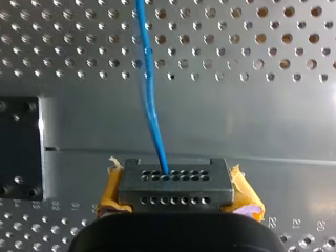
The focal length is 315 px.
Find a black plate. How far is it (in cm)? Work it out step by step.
Pixel: (19, 147)
Edge pixels: (14, 96), (17, 199)
Size in the image = √((17 − 14)² + (199 − 96)²) = 103 px
Real size ≈ 9.7 cm
Depth = focal length × real size / size in the image = 315 × 9.7 / 103 = 29.7 cm
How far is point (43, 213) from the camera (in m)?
0.307
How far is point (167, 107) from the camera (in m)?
0.271
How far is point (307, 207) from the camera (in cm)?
26.8
